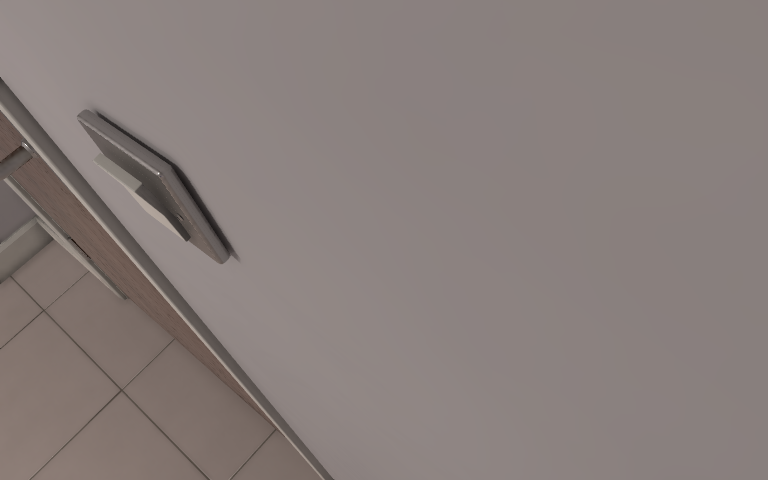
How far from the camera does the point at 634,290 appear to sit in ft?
0.488

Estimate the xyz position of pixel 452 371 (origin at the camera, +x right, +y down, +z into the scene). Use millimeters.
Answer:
(28, 54, 285)

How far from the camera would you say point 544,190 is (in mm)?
145

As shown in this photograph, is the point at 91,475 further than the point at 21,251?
No

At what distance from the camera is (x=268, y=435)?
159.3 cm

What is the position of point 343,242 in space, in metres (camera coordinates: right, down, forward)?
(-0.015, 0.001, 0.261)

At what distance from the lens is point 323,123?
7.73 inches

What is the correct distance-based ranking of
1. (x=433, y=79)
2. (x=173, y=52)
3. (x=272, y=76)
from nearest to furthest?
(x=433, y=79), (x=272, y=76), (x=173, y=52)

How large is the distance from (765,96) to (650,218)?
3.8 cm

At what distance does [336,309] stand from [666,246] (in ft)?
0.758

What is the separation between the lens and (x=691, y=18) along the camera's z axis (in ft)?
0.302

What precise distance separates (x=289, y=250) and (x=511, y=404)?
12.6cm

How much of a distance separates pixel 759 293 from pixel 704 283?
10mm

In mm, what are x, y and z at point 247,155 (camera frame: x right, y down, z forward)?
(-53, -33, 265)

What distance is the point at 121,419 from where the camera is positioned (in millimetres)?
1694

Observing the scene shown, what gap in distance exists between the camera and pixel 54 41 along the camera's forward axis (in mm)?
346

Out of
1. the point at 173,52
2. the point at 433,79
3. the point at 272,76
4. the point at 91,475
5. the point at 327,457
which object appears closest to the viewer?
the point at 433,79

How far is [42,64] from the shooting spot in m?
0.407

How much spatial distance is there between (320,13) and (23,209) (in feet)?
6.930

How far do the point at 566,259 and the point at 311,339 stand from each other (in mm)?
313

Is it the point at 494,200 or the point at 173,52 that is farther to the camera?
the point at 173,52

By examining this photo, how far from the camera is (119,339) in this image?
183.6cm

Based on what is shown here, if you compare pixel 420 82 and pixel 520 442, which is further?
pixel 520 442
